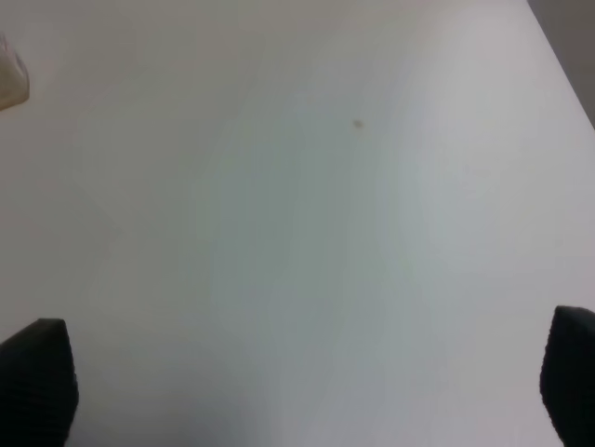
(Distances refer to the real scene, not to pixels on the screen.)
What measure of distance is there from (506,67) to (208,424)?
0.373 meters

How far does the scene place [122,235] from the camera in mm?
402

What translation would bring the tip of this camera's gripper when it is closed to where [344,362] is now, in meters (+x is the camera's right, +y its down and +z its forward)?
(0.026, 0.053, 0.227)

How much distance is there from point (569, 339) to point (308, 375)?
0.804ft

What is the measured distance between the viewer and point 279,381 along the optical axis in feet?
1.121

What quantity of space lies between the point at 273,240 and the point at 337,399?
0.387ft

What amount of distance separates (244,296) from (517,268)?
7.29 inches

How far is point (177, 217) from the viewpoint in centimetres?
40.9

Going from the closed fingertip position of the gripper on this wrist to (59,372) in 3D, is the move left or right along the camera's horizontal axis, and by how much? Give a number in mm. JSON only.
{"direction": "left", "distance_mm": 51}

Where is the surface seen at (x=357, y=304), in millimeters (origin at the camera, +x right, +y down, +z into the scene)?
(41, 51, 367)

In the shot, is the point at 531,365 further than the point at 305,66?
No

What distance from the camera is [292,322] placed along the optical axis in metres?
0.362

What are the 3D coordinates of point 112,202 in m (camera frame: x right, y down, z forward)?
(-0.136, -0.018, 0.418)

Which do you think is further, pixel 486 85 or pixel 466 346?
pixel 486 85

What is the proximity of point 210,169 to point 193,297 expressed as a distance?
10.8 centimetres

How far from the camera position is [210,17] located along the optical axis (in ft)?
1.733

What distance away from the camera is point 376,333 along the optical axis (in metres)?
0.357

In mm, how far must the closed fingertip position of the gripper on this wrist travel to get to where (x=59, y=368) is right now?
52

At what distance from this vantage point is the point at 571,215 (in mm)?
402

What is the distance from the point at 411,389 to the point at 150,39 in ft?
1.239

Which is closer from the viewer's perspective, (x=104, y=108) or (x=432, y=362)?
(x=432, y=362)

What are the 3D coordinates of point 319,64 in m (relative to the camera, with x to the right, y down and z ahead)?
(0.021, -0.142, 0.492)

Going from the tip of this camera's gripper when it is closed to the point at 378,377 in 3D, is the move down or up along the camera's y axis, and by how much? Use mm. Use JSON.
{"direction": "down", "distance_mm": 61}

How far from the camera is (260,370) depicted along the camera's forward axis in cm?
34.6

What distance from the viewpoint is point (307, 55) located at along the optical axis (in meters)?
0.499
